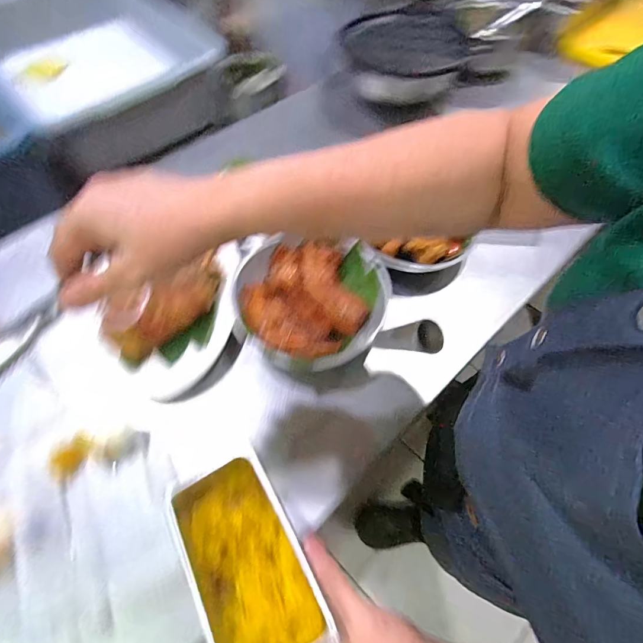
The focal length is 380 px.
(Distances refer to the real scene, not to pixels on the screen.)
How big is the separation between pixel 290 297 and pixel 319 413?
15.6 centimetres

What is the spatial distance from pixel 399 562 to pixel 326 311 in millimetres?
1105

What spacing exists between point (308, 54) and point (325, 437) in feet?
2.765

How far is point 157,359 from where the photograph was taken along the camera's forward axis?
1.593 ft

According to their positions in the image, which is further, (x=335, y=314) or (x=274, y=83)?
(x=274, y=83)

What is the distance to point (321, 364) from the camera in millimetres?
453

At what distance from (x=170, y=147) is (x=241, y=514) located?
790mm

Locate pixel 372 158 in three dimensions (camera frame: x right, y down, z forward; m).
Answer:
(0.035, -0.111, 0.259)

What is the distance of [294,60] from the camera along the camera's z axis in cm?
85.7

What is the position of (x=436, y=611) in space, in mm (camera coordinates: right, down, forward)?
(360, 915, 1210)

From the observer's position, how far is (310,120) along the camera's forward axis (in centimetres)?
84.2

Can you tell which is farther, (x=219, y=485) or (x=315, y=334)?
(x=315, y=334)

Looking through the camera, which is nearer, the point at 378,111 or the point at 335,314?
the point at 335,314

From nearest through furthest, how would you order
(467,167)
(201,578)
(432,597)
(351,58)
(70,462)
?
(467,167) < (201,578) < (70,462) < (351,58) < (432,597)

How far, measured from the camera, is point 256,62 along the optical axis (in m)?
0.831

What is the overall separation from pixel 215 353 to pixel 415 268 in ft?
0.951

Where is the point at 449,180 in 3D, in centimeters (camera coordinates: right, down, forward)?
(8.9, -9.9, 26.6)

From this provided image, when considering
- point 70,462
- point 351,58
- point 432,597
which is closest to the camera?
point 70,462

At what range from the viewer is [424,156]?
25.9 cm

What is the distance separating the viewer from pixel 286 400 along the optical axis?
472 mm

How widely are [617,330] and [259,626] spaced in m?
0.290

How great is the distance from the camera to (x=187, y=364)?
0.481 meters

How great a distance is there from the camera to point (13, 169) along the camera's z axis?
1.967 ft
